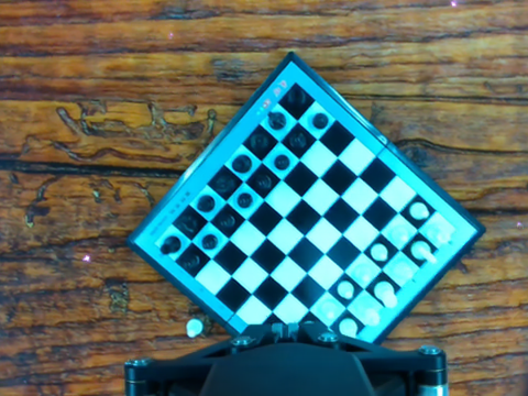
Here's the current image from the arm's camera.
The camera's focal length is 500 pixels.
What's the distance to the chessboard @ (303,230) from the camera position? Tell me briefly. Close to 419 mm.
